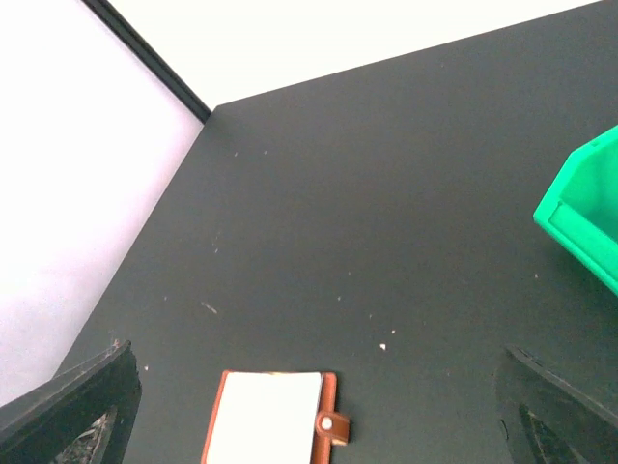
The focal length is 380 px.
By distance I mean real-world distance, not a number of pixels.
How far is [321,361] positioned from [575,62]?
443 millimetres

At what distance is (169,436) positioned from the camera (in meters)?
0.458

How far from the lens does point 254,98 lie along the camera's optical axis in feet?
2.740

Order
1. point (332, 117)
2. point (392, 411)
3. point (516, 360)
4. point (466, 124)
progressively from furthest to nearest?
point (332, 117)
point (466, 124)
point (392, 411)
point (516, 360)

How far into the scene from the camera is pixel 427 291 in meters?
0.378

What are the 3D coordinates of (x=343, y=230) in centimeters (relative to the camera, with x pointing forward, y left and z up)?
(48.4, -4.9, 0.3)

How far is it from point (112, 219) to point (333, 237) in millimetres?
562

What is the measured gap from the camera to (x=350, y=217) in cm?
49.0

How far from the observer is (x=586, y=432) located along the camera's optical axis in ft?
0.207

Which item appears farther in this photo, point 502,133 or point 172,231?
point 172,231

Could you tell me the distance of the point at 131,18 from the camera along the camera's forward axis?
31.30 inches

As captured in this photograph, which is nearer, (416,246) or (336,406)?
(336,406)

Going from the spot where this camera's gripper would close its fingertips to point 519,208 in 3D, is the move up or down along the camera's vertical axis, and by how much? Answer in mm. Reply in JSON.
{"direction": "up", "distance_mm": 58}

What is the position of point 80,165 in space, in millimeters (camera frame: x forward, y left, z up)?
(760, 456, 137)

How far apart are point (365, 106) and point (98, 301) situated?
0.671m

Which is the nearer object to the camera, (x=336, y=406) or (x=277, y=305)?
(x=336, y=406)

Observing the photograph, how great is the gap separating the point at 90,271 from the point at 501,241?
769mm

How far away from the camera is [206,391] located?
1.523 ft

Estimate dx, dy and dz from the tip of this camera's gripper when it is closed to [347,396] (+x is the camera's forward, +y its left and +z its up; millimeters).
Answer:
(270, -38, -125)

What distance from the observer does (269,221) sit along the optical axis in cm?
57.5

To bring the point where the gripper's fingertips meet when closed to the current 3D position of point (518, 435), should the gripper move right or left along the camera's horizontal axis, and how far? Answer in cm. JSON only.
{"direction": "right", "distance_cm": 4.5}

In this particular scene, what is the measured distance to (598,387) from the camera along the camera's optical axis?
26.9 centimetres

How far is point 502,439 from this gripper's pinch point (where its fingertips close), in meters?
0.268

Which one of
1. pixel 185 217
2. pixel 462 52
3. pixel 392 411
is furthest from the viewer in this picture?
pixel 185 217

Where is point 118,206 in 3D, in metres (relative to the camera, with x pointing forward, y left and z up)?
(0.823, 0.409, 0.059)

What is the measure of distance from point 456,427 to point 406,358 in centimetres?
7.1

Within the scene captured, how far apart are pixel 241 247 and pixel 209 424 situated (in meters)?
0.245
